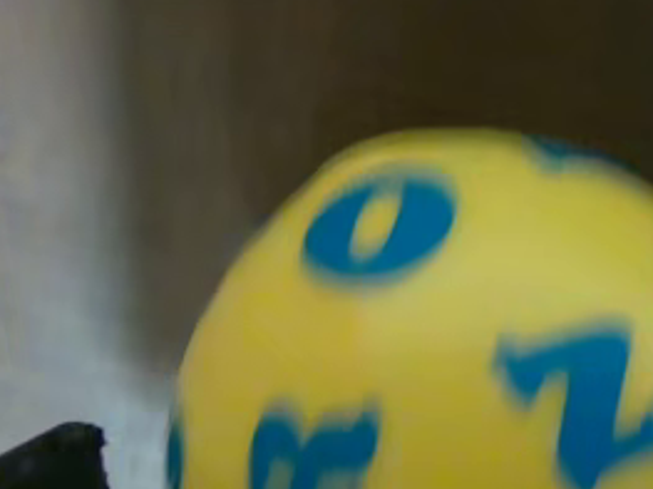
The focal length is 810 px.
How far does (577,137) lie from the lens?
4.34 inches

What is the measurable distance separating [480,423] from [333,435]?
11 millimetres

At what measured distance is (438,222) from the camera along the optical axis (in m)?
0.07

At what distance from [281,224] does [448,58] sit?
0.04 metres

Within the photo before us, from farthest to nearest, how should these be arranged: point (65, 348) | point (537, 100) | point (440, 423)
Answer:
point (65, 348)
point (537, 100)
point (440, 423)

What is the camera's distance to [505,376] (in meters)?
0.06

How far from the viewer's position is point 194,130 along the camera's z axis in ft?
0.39

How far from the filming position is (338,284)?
0.07 metres

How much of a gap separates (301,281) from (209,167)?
0.05 metres

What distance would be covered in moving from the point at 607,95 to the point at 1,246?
3.58 inches

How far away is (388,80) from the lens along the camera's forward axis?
112 mm

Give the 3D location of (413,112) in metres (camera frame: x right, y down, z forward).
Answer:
(0.012, -0.019, 0.113)

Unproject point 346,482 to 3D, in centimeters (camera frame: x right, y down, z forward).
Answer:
(0.2, 1.8, 6.2)

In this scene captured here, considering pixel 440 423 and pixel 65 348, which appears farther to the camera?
pixel 65 348

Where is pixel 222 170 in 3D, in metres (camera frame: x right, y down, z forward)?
(-0.014, -0.011, 0.120)

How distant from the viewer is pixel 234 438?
0.228ft

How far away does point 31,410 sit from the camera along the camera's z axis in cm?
13.8

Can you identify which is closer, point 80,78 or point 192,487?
point 192,487

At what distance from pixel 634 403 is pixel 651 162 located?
0.197 feet

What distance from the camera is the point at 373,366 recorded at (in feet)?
0.21

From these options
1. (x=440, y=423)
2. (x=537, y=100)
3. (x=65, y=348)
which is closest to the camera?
(x=440, y=423)
